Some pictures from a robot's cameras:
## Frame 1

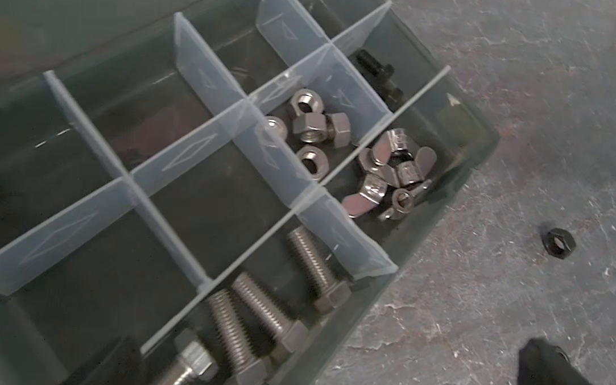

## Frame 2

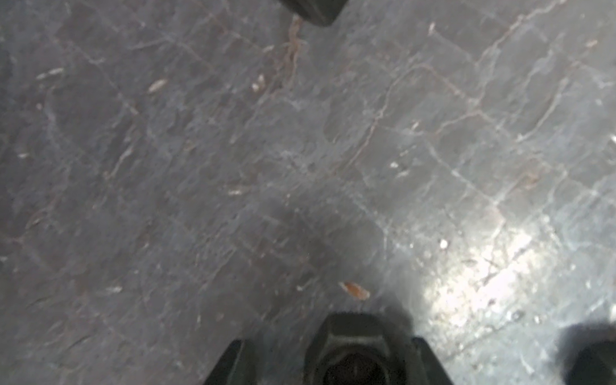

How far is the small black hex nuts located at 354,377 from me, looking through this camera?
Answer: approx. 0.098 m
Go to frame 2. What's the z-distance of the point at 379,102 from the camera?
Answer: approx. 0.089 m
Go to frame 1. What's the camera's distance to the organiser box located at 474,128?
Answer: approx. 0.290 m
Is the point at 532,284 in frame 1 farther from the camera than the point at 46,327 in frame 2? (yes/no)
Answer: yes
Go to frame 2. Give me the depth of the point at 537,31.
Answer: approx. 0.084 m
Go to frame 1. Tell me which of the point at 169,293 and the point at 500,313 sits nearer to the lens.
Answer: the point at 169,293
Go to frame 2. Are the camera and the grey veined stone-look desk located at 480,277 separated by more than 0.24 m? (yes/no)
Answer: no
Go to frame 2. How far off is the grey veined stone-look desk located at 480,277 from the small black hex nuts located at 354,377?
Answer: approx. 0.039 m
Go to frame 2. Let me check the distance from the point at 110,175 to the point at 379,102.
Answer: approx. 0.068 m
